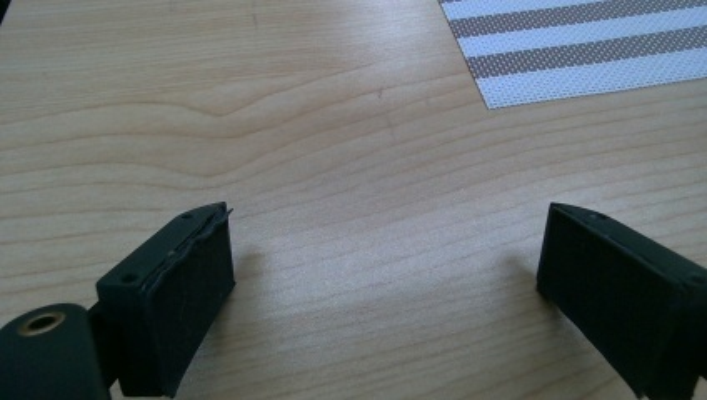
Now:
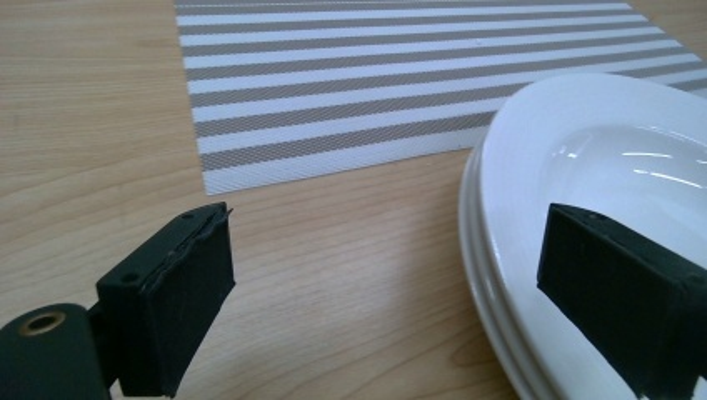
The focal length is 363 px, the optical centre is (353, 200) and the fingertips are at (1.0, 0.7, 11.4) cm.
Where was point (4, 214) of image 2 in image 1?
[264, 119]
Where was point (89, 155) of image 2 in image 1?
[337, 57]
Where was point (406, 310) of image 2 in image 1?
out of view
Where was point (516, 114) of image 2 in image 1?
out of view
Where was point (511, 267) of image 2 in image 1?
out of view
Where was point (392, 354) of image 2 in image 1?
out of view
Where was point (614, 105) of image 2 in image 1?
out of view
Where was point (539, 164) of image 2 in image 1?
out of view
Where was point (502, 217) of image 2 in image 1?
out of view
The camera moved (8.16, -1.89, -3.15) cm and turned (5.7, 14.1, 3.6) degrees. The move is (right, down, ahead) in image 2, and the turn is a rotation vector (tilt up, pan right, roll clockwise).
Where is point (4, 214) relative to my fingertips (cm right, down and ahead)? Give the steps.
Match in image 1: (264, 119)
Lens distortion: small
With the camera's turn undone = (264, 119) rotated by (-5.7, -14.1, -3.6) degrees = (159, 159)
Parallax in x = 159 - 4 = 155 px
Pixels from centre = 159 - 353 = -194 px
Depth = (focal length * move right - pixels from centre * move ahead) / parallax = (363 * 8.16 - (-194) * (-3.15)) / 155 = (2962.08 - 611.1) / 155 = 2350.98 / 155 = 15.2 cm
Right of the camera ~ -14.8 cm
Down from the camera ~ 0.6 cm
From the fingertips = (right, down, depth) - fingertips = (-14.8, 0.6, 15.2) - (1.0, 0.7, 11.4) = (-15.8, -0.1, 3.8) cm
Between the fingers? no
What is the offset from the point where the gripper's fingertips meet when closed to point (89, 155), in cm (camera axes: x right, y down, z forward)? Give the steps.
Match in image 1: (337, 57)
Lens distortion: small
With the camera's turn undone = (337, 57) rotated by (-5.7, -14.1, -3.6) degrees = (239, 96)
Parallax in x = 239 - 89 = 150 px
Pixels from centre = 239 - 353 = -114 px
Depth = (focal length * move right - pixels from centre * move ahead) / parallax = (363 * 8.16 - (-114) * (-3.15)) / 150 = (2962.08 - 359.1) / 150 = 2602.98 / 150 = 17.4 cm
Right of the camera = (x - centre x) * depth / focal length = (89 - 353) * 17.4 / 363 = -12.7 cm
Down from the camera = (y - centre y) * depth / focal length = (155 - 200) * 17.4 / 363 = -2.2 cm
From the fingertips = (right, down, depth) - fingertips = (-12.7, -2.2, 17.4) - (1.0, 0.7, 11.4) = (-13.7, -2.9, 6.0) cm
Between the fingers? no
